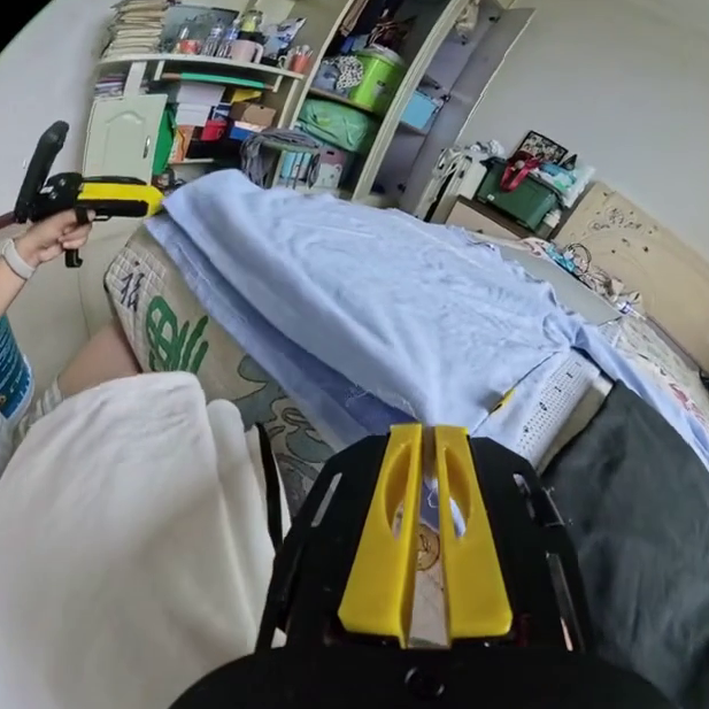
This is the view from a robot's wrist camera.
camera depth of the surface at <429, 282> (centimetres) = 56.0
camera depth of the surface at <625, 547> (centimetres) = 21.0
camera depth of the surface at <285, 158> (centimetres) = 261.9
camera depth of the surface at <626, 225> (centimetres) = 220.5
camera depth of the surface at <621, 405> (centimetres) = 41.6
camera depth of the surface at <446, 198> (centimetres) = 281.6
